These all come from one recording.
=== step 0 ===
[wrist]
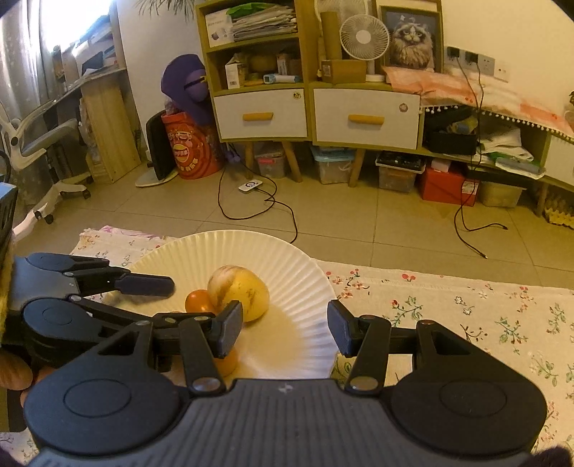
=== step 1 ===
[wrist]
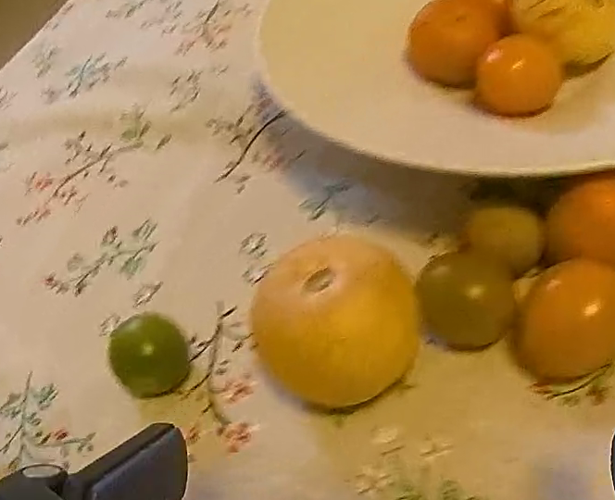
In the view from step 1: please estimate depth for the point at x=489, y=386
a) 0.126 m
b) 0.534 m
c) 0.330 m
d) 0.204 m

d

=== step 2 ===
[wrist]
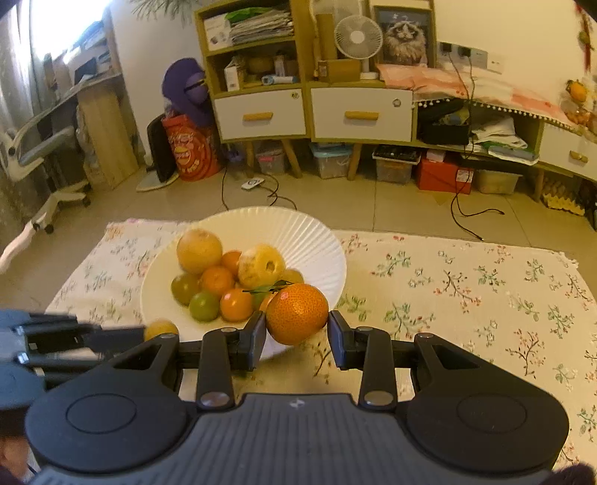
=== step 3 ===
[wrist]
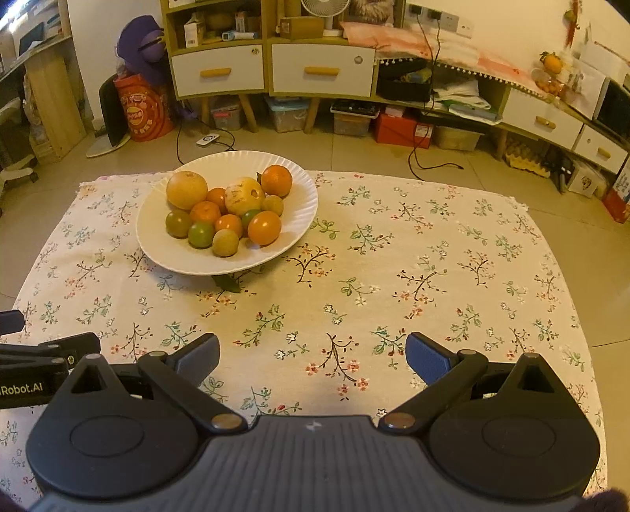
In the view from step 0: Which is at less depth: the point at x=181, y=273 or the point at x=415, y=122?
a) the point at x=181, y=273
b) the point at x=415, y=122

a

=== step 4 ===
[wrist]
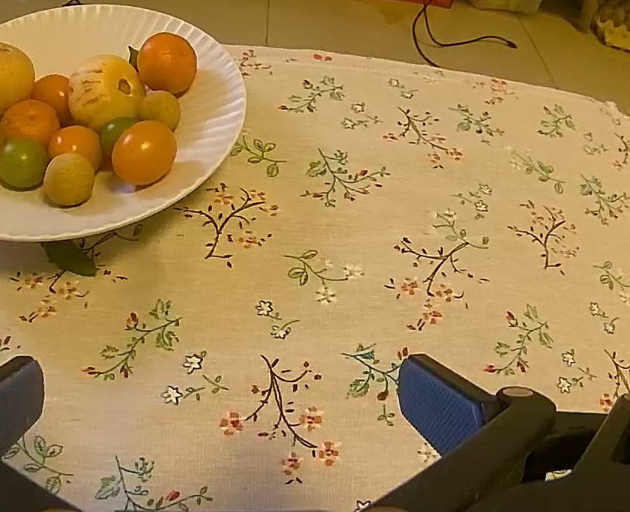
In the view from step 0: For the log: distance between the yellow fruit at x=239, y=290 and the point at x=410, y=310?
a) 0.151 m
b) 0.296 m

a

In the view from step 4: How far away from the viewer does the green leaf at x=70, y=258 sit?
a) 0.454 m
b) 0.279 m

b

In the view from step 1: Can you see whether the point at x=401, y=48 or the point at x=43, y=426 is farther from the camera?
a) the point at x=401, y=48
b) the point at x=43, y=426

a

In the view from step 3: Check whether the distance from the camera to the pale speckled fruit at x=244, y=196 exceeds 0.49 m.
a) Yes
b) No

b

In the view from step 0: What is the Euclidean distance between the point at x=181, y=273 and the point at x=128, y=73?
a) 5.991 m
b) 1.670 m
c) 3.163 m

b

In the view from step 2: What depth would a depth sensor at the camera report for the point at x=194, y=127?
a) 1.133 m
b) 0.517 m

a

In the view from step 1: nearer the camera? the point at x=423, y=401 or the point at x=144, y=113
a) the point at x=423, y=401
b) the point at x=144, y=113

a

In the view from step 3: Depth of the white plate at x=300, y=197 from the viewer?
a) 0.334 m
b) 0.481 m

a

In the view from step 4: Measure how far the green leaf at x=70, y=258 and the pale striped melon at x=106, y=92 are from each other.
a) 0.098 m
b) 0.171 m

a

